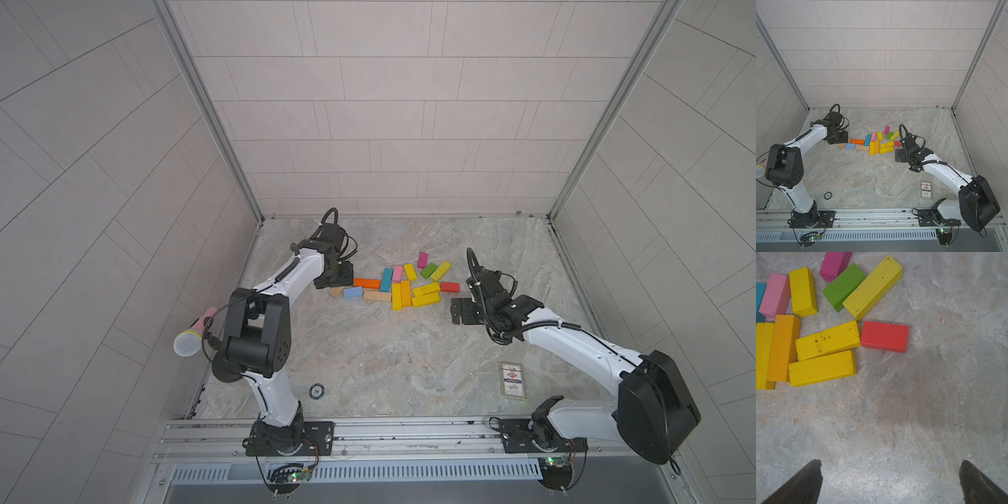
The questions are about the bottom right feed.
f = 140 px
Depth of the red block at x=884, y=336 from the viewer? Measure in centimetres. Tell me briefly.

Looking through the camera, the red block at x=884, y=336 is about 18.5cm away.

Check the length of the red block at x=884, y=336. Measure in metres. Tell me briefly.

Based on the photo, the length of the red block at x=884, y=336 is estimated at 0.061m.

